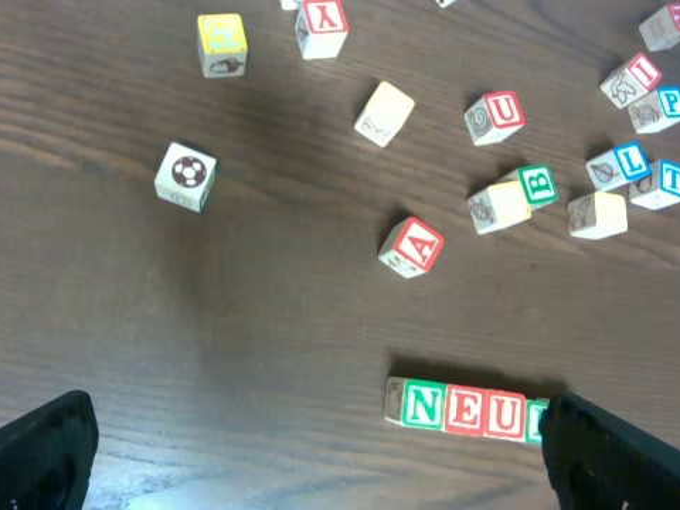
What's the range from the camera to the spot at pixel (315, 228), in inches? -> Approximately 13.1 in.
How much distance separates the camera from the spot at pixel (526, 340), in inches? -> Around 14.4 in.
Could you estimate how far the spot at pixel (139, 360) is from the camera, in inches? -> The depth is 11.1 in.
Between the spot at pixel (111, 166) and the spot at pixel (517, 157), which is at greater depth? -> My answer is the spot at pixel (517, 157).
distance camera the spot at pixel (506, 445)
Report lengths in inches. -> About 13.5 in.
